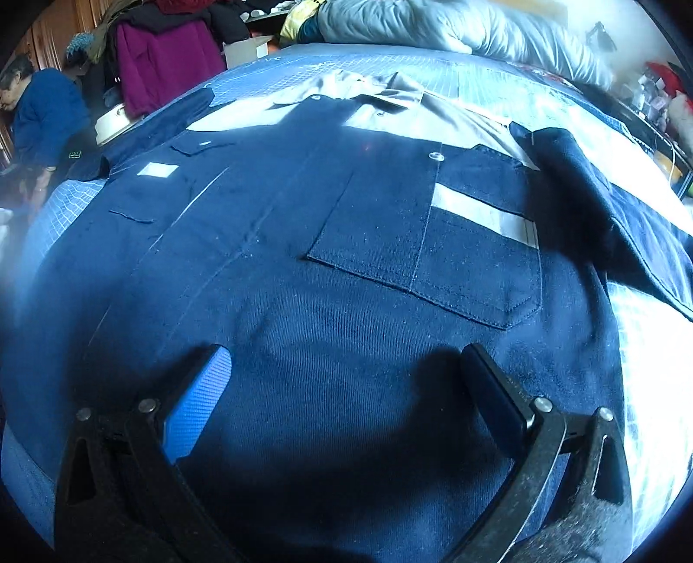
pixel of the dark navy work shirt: (x=347, y=268)
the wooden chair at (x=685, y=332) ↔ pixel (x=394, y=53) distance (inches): can't see any wooden chair
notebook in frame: N
